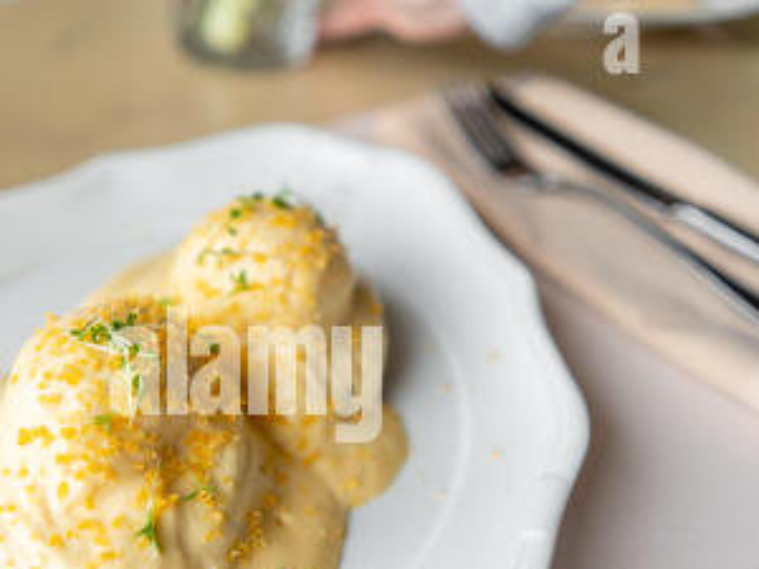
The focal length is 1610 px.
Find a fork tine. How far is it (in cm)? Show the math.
Location: (484, 127)
Opposite edges: (456, 89), (512, 168)
Apparent size = √((512 - 456)² + (168 - 89)²) = 97 px
Real size ≈ 3.9 cm
Distance = focal length × real size / apparent size = 1610 × 3.9 / 97 = 64.7 cm
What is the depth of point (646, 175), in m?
0.627
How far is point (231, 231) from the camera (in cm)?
52.8
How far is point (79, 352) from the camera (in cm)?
47.2
